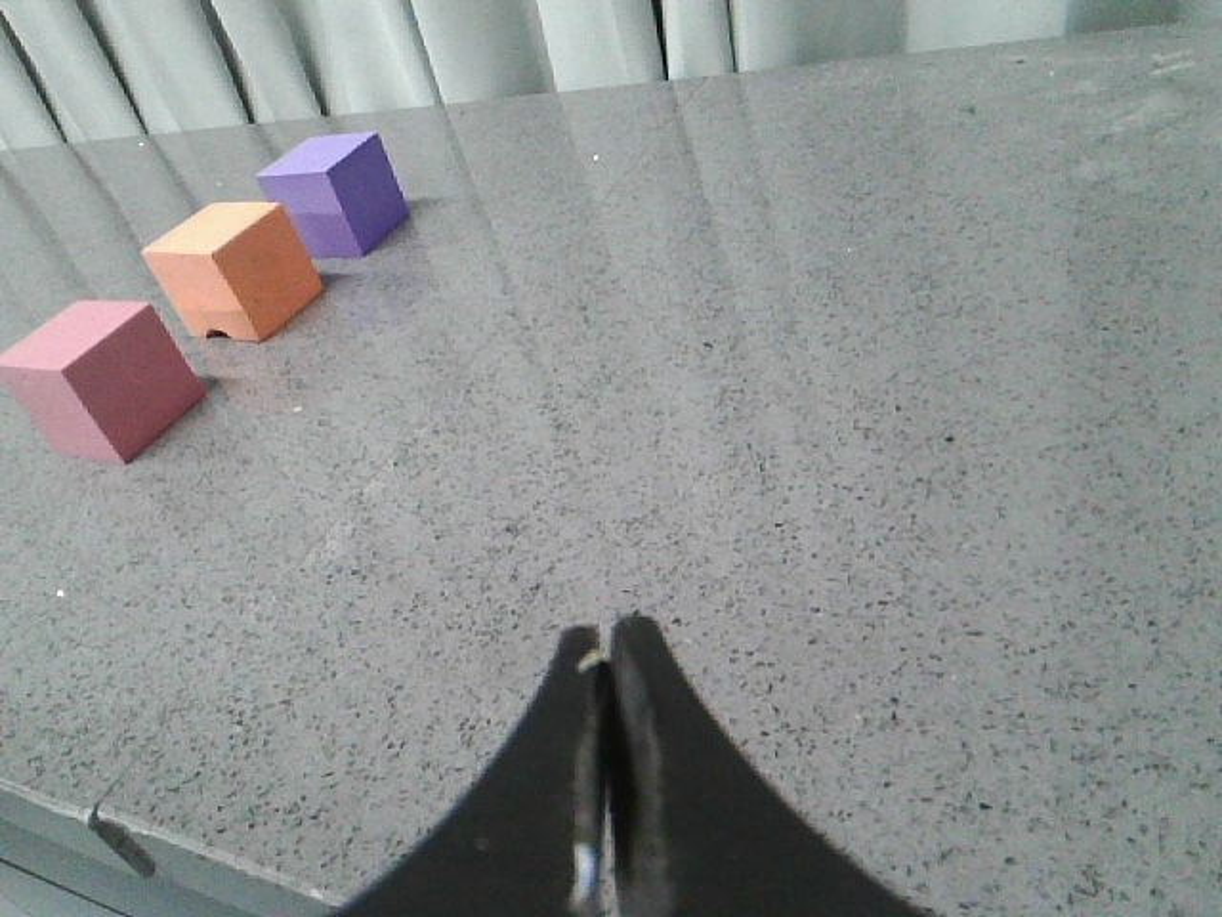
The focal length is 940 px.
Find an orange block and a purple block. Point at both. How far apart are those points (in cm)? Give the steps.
Orange block: pixel (235, 272), depth ≈ 52.4 cm
Purple block: pixel (337, 193), depth ≈ 58.2 cm
Offset in the image plane ≈ 7.0 cm
Depth offset = 58.2 - 52.4 = 5.8 cm
Distance = √(offset in the image plane² + depth offset²) = √(7.0² + 5.8²) = 9.1 cm
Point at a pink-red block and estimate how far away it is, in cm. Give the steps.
Location: (102, 375)
Edge pixels: (37, 426), (169, 335)
Apparent size = √((169 - 37)² + (426 - 335)²) = 160 px
True size ≈ 7.9 cm
Distance from the camera = focal length · true size / apparent size = 940 · 7.9 / 160 = 46.4 cm
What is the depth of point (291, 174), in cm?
58.6
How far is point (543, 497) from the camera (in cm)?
37.6
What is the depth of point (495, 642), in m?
0.322
